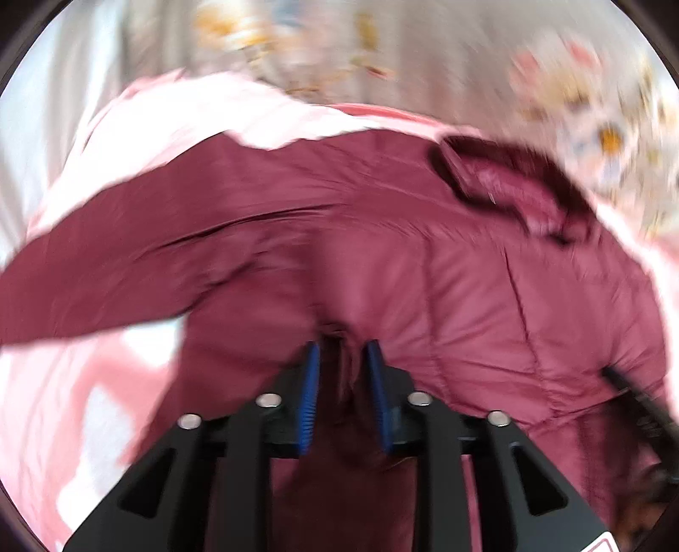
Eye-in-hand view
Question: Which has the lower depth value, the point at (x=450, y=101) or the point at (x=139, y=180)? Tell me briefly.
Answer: Going with the point at (x=139, y=180).

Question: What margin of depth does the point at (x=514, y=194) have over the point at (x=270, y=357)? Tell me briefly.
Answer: The point at (x=514, y=194) sits 10.9 cm further back.

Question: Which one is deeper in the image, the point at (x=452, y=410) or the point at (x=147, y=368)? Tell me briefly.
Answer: It would be the point at (x=147, y=368).

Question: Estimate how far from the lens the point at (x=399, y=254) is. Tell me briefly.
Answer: Around 15.4 cm.

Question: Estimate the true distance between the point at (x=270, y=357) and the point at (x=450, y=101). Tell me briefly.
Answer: 45.0 cm

